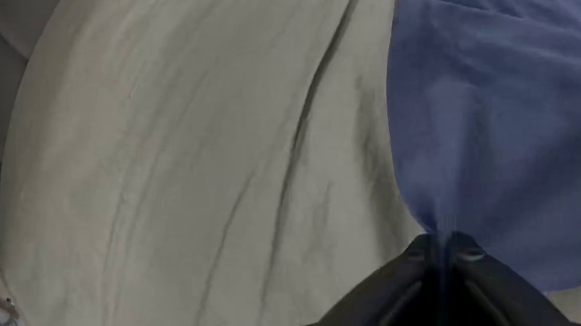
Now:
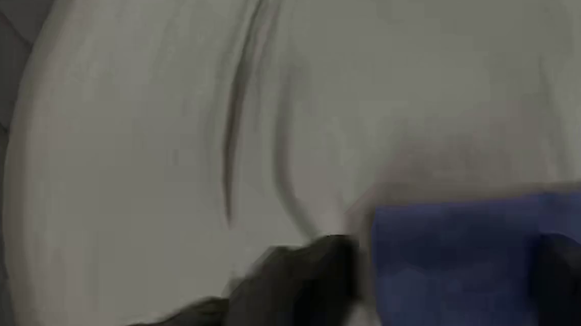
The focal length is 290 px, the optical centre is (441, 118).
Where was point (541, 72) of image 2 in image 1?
out of view
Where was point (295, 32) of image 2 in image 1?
out of view
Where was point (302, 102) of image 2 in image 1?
out of view
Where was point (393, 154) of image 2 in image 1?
out of view
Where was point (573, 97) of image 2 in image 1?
out of view
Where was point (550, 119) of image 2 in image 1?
out of view
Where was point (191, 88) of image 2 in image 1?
out of view
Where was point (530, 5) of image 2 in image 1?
out of view
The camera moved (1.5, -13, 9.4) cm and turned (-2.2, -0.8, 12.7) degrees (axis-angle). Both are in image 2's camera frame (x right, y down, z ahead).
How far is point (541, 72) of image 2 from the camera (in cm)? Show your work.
In image 1: out of view, so can't triangulate
Depth by eye ≈ 12.5 cm
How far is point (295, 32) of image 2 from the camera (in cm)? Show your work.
In image 1: out of view, so can't triangulate
Depth by eye ≈ 12.3 cm
